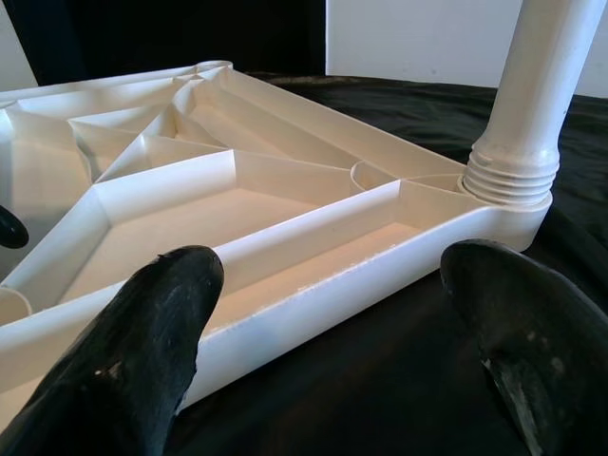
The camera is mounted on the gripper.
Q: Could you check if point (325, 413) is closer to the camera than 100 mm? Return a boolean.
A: false
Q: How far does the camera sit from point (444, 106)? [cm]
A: 46.4 cm
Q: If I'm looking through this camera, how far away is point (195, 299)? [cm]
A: 8.2 cm
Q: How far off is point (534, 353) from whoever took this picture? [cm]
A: 6.6 cm
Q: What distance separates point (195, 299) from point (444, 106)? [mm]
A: 455 mm
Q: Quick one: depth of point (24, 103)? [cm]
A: 36.7 cm
